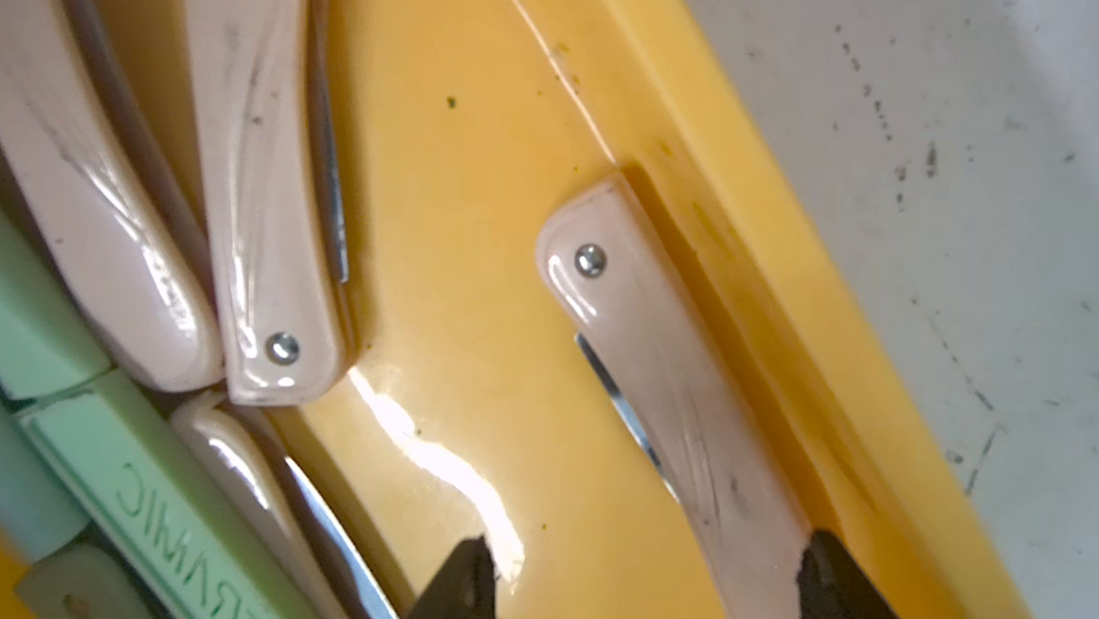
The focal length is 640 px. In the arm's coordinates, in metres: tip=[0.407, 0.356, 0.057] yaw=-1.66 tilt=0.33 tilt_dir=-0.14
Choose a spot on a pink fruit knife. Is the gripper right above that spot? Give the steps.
Pink fruit knife: pixel (671, 404)
Going straight down, the gripper lands at: (638, 462)
Gap right in the image: about 0.006 m
Gap up in the image: about 0.016 m
Image right, in the arm's axes = (cos(yaw), sin(yaw)) = (cos(-1.66), sin(-1.66)) = (-0.089, -0.996)
Image up, in the arm's axes = (-sin(yaw), cos(yaw)) = (0.996, -0.089)
Move = gap right * image right + gap up * image up = 0.006 * (-0.089, -0.996) + 0.016 * (0.996, -0.089) = (0.015, -0.007) m
Target = tip + move = (0.407, 0.356) + (0.015, -0.007) = (0.422, 0.349) m
Length of the move = sqrt(0.015^2 + (-0.007)^2) = 0.017 m
Lined up (within 0.02 m)? 0.017 < 0.02, so yes
